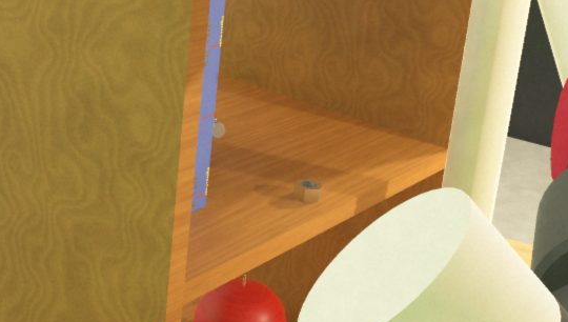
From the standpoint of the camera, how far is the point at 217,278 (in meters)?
0.68

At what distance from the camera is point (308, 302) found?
311 millimetres

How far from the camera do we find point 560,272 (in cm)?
40.9

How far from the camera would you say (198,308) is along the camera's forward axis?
0.98 m

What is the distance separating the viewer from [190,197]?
2.080 feet

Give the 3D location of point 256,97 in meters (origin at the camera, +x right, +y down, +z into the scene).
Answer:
(-0.026, -0.059, 1.010)

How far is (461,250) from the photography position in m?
0.27

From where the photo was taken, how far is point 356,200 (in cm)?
81.2

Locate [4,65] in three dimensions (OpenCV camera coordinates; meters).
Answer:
(-0.171, -0.058, 0.679)

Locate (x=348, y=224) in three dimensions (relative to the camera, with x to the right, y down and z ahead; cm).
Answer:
(6.0, 5.9, 101.7)

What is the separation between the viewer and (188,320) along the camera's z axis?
107.0 centimetres

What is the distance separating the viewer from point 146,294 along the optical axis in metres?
0.65
